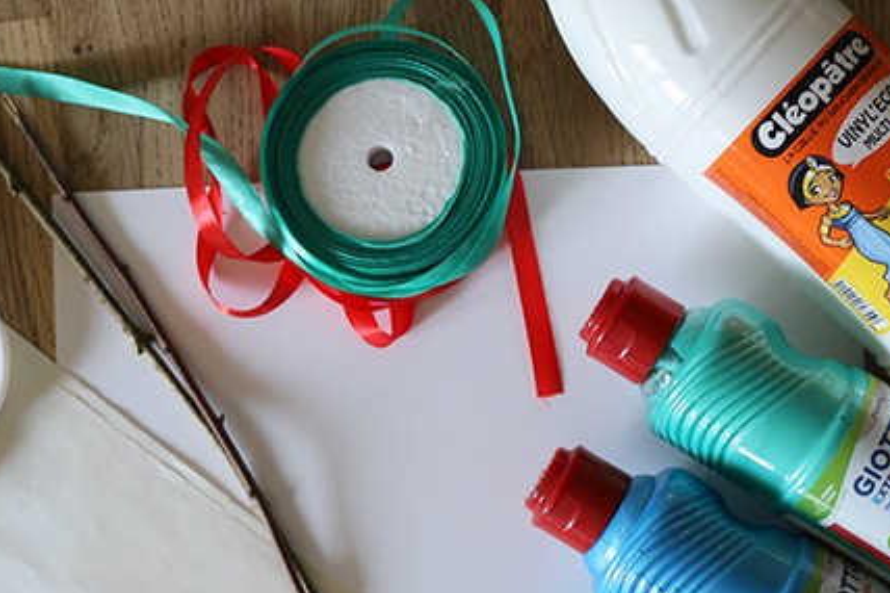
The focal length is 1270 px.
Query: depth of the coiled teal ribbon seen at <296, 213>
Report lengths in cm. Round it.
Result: ~45 centimetres
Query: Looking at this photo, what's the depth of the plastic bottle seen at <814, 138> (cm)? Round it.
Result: ~42 centimetres
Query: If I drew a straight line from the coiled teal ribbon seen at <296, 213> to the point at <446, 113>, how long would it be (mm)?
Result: ~63 millimetres
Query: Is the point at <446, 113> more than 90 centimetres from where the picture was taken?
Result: no
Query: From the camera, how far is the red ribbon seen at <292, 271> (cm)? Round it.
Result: ~47 centimetres
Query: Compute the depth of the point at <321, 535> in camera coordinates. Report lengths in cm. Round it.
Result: ~48 centimetres
